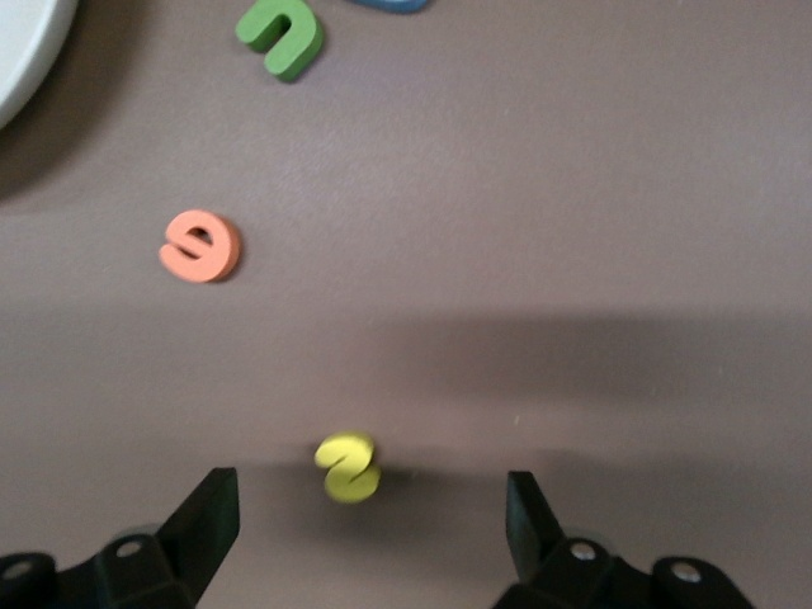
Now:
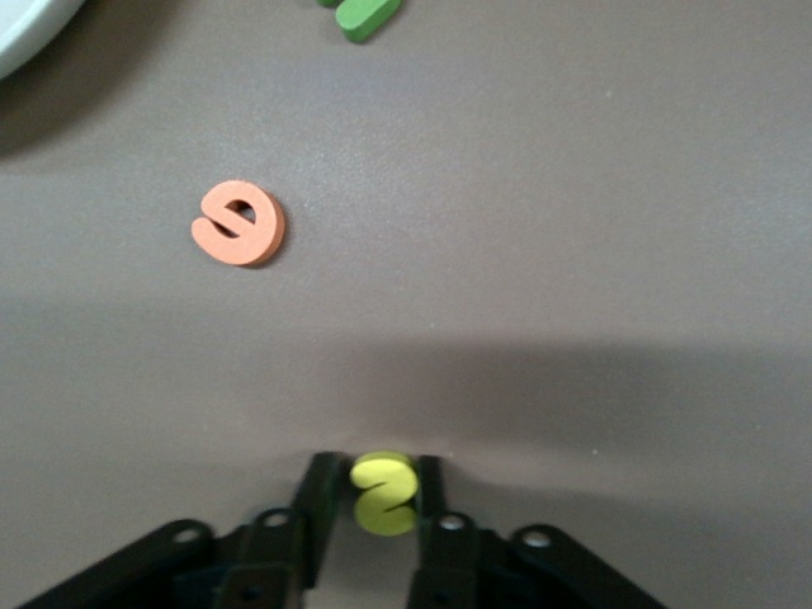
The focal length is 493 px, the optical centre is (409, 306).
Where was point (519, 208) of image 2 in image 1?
[436, 217]
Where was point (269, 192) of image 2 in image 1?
[223, 217]
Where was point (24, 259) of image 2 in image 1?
[24, 287]
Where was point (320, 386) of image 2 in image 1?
[280, 379]
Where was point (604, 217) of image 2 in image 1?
[509, 220]
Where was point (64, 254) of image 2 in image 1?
[57, 280]
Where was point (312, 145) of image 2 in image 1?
[257, 174]
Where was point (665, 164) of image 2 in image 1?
[559, 170]
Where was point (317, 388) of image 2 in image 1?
[278, 381]
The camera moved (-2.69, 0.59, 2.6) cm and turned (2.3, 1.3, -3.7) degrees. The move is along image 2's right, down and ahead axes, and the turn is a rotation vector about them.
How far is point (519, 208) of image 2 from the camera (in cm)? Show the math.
Same point in image 1: (436, 217)
Lens distortion: small
With the camera's turn undone = (436, 217) rotated by (-2.3, -1.3, 3.7) degrees = (430, 239)
Shift in x = 430 - 519 = -89 px
Pixels from centre = 430 - 409 = 21 px
Depth = (focal length · move right - pixels from centre · move ahead) / shift = (493 · (-2.69) - 21 · 2.6) / (-89) = (-1326.17 - 54.6) / (-89) = -1380.77 / (-89) = 15.5 cm
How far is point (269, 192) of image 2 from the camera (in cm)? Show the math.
Same point in image 1: (223, 217)
Lens distortion: small
With the camera's turn undone = (223, 217) rotated by (-2.3, -1.3, 3.7) degrees = (217, 224)
Shift in x = 217 - 269 = -52 px
Pixels from centre = 217 - 409 = -192 px
Depth = (focal length · move right - pixels from centre · move ahead) / shift = (493 · (-2.69) - (-192) · 2.6) / (-52) = (-1326.17 - (-499.2)) / (-52) = -826.97 / (-52) = 15.9 cm
